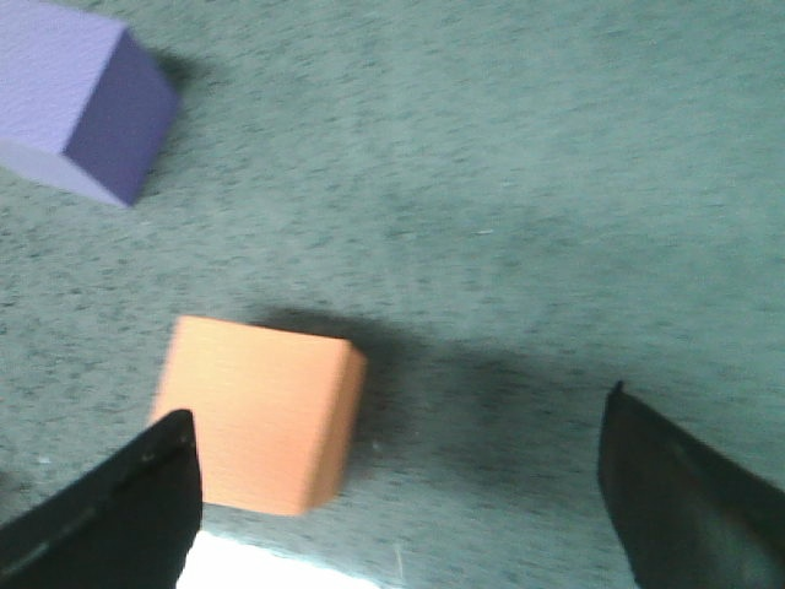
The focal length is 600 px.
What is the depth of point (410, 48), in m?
0.30
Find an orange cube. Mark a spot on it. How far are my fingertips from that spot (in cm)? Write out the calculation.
Where the fingertips would meet: at (404, 446), depth ≈ 11.7 cm
Orange cube: at (271, 395), depth ≈ 20.4 cm
Forward = object depth − fingertip depth = 20.4 − 11.7 = 8.7 cm
Right of the fingertips ≈ -4.2 cm
Down from the fingertips ≈ 0.7 cm
Straight-line distance = √(forward² + right² + down²) = √(8.7² + (-4.2)² + 0.7²) = 9.7 cm
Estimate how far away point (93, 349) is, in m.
0.27
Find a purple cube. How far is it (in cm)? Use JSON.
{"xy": [88, 104], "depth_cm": 23.6}
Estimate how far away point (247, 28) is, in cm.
30.9
